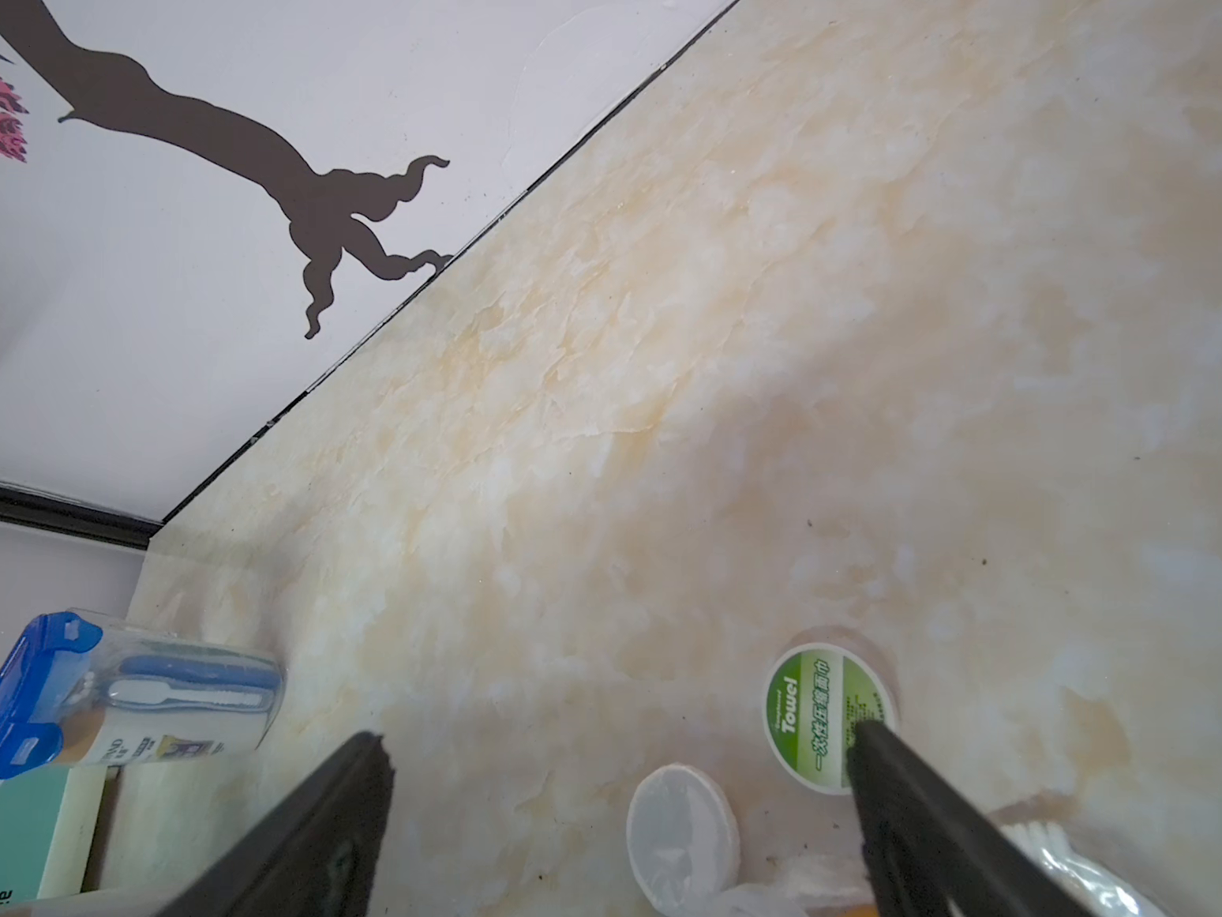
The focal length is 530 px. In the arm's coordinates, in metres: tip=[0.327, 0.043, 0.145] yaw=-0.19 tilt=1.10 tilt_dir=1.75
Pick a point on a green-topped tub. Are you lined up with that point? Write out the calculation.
Green-topped tub: pixel (831, 717)
Where the gripper would land if it went straight down: (839, 771)
Error right in the picture ≈ 0.001 m
Error up in the picture ≈ 0.016 m
Picture right, in the arm's axes = (cos(yaw), sin(yaw)) = (cos(-0.19), sin(-0.19)) = (0.982, -0.189)
Picture up, in the arm's axes = (-sin(yaw), cos(yaw)) = (0.189, 0.982)
Move = error right × picture right + error up × picture up = 0.001 × (0.982, -0.189) + 0.016 × (0.189, 0.982) = (0.004, 0.016) m
New position = tip + move = (0.327, 0.043) + (0.004, 0.016) = (0.331, 0.059) m
Length of the move = √(0.004² + 0.016²) = 0.016 m
Lined up (within 0.02 m)? 0.016 < 0.02, so yes
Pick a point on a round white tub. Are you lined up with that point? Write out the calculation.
Round white tub: pixel (681, 838)
Where the gripper would land if it went straight down: (839, 771)
Error right in the picture ≈ -0.062 m
Error up in the picture ≈ -0.020 m
Picture right, in the arm's axes = (cos(yaw), sin(yaw)) = (cos(-0.19), sin(-0.19)) = (0.982, -0.189)
Picture up, in the arm's axes = (-sin(yaw), cos(yaw)) = (0.189, 0.982)
Move = error right × picture right + error up × picture up = -0.062 × (0.982, -0.189) + (-0.020) × (0.189, 0.982) = (-0.065, -0.008) m
New position = tip + move = (0.327, 0.043) + (-0.065, -0.008) = (0.262, 0.035) m
Length of the move = √((-0.065)² + (-0.008)²) = 0.065 m
Lined up (within 0.02 m)? 0.065 ≥ 0.02, so no
